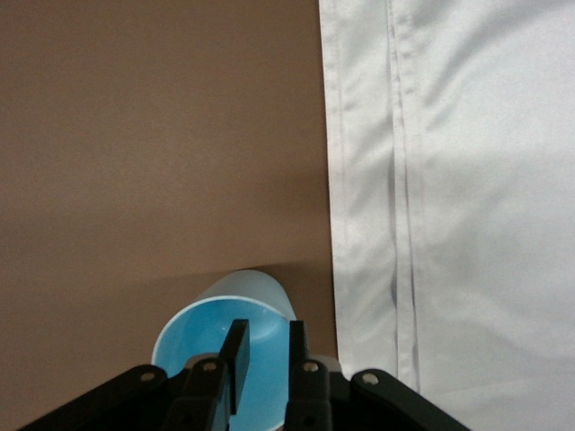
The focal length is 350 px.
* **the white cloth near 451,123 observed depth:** 232 mm
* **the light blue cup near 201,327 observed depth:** 236 mm
